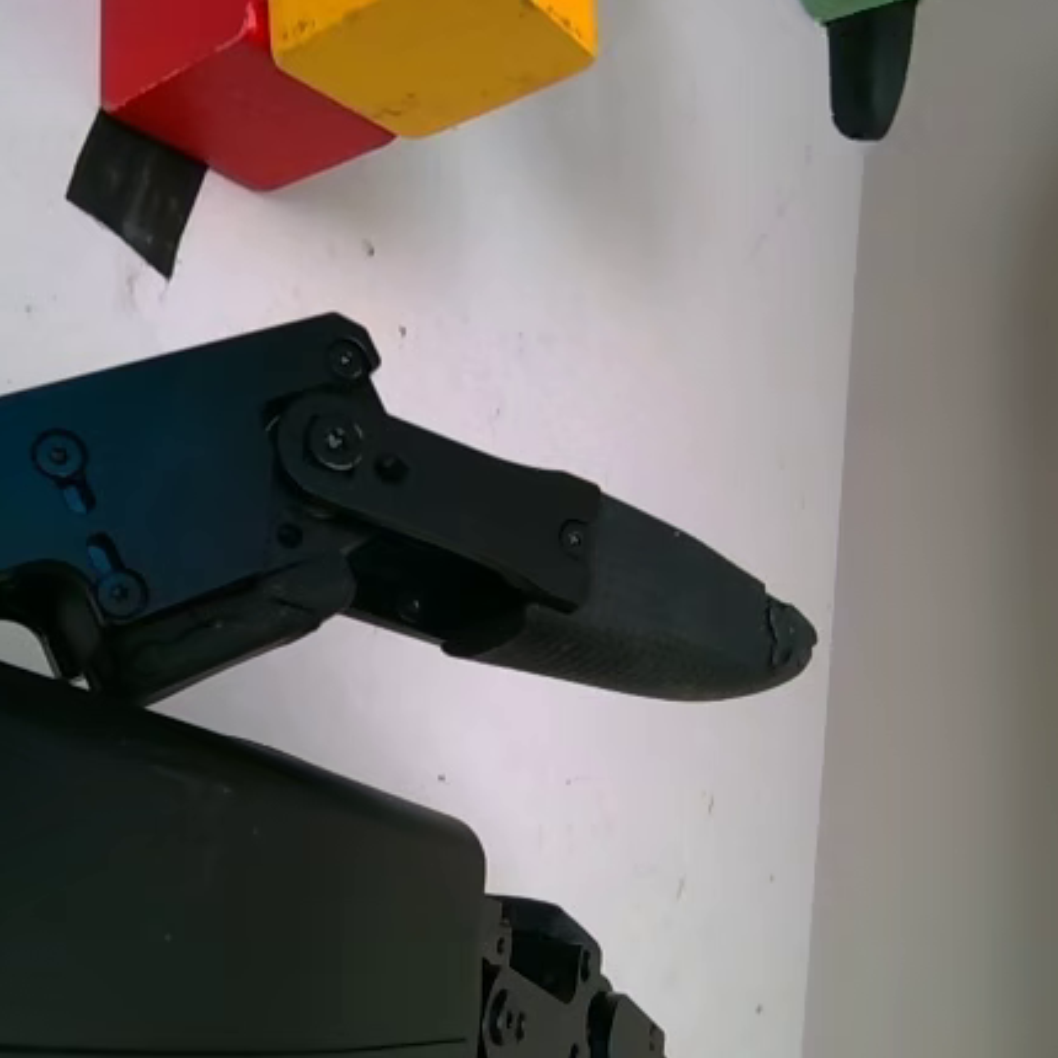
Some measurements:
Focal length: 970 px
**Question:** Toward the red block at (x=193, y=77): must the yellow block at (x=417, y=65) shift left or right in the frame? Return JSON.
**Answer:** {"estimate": "left"}

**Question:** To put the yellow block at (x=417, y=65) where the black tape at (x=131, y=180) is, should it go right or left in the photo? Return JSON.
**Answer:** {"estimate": "left"}

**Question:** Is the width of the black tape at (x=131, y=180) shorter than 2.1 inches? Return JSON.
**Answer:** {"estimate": true}

